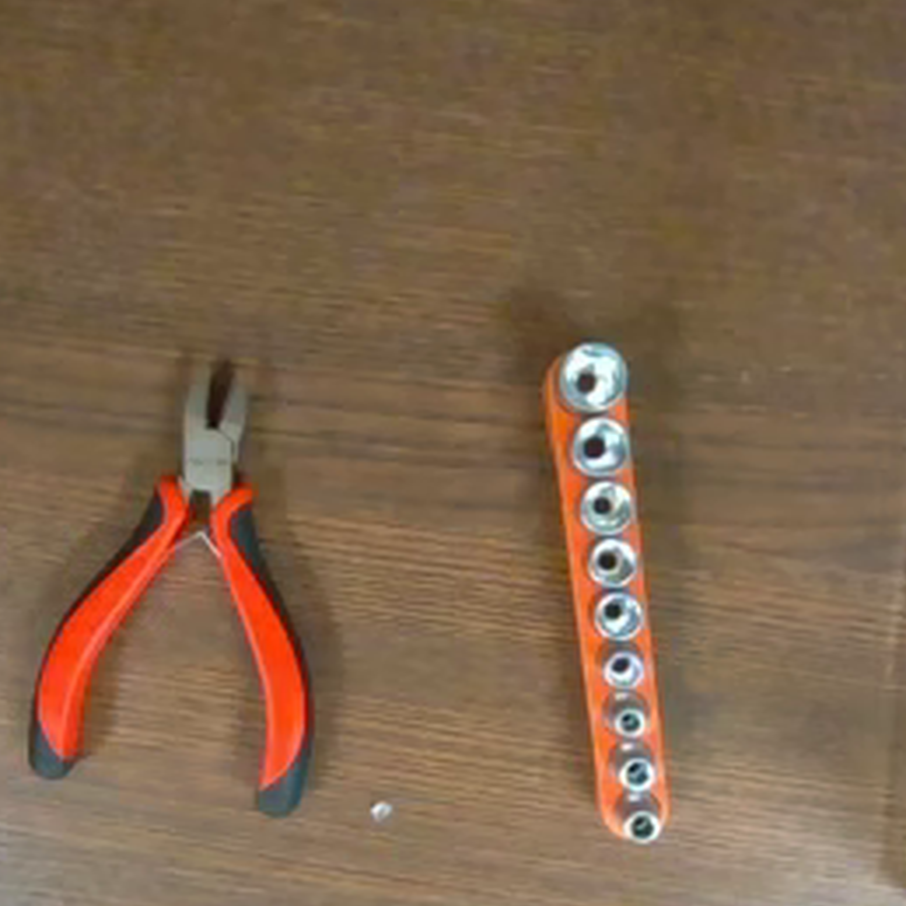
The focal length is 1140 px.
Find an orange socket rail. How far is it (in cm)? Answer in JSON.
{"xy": [589, 414], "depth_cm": 26.6}
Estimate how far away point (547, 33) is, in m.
0.28
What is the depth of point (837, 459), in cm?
28.4
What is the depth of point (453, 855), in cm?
29.4
